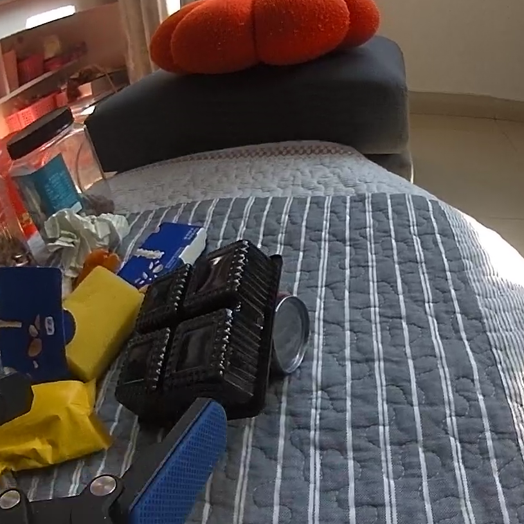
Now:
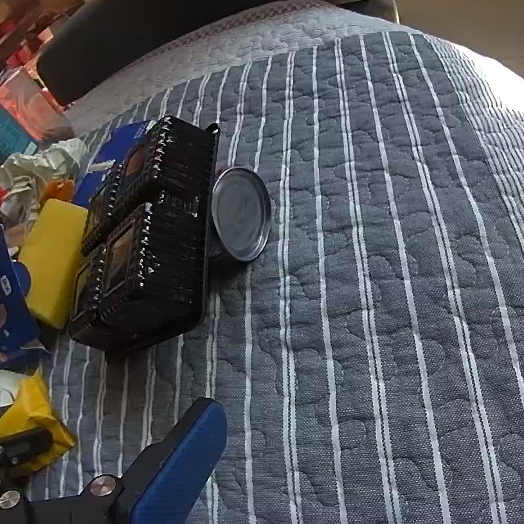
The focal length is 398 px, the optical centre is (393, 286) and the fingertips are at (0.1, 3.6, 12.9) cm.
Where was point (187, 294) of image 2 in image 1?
[250, 388]
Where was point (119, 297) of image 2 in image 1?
[192, 378]
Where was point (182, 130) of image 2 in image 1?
[255, 255]
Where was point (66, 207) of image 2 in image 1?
[115, 280]
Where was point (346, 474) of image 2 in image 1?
out of view
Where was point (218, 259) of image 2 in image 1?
[266, 366]
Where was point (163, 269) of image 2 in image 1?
[236, 365]
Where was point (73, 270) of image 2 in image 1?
[123, 339]
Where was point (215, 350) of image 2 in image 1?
[251, 439]
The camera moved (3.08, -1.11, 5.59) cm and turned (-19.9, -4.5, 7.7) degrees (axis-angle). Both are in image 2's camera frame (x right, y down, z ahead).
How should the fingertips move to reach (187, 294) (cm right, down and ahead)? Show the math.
In image 1: (250, 388)
Lens distortion: too large to triangulate
Depth by eye: about 14.9 cm
Right of the camera: about -8.5 cm
Down from the camera: about 0.3 cm
Offset = (right, down, depth) - fingertips = (-8.5, 0.3, 14.9) - (0.1, 3.6, 12.9) = (-8.6, -3.3, 2.0) cm
Between the fingers? no
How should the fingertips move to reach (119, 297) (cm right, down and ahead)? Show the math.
In image 1: (192, 378)
Lens distortion: too large to triangulate
Depth by eye: about 13.6 cm
Right of the camera: about -11.3 cm
Down from the camera: about 0.5 cm
Offset = (right, down, depth) - fingertips = (-11.3, 0.5, 13.6) - (0.1, 3.6, 12.9) = (-11.4, -3.1, 0.7) cm
Between the fingers? no
